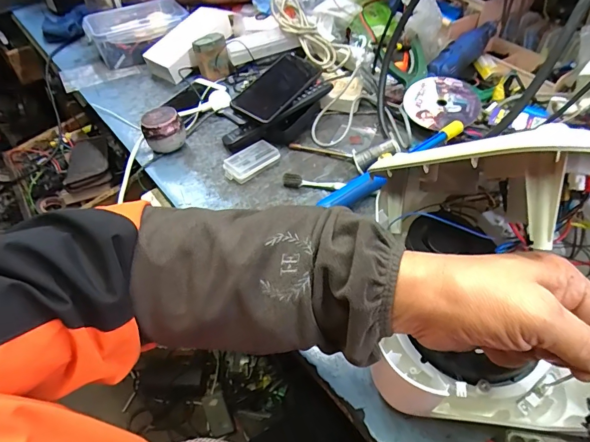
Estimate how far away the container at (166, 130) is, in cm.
64.3
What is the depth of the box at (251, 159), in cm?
61.5
